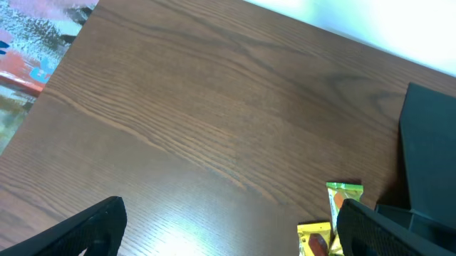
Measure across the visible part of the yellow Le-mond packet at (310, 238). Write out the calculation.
Actual size ≈ 4.7 cm
Edges: (299, 238), (329, 238)
Apparent size = 329 - 299 = 30 px
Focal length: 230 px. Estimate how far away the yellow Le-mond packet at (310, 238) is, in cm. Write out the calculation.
Depth = focal length * actual size / apparent size = 230 * 4.7 / 30 = 36.0 cm
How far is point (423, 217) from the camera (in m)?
0.313
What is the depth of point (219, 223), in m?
0.403
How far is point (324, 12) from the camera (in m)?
0.445
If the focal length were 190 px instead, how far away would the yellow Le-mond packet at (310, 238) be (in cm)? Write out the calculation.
Depth = focal length * actual size / apparent size = 190 * 4.7 / 30 = 29.8 cm
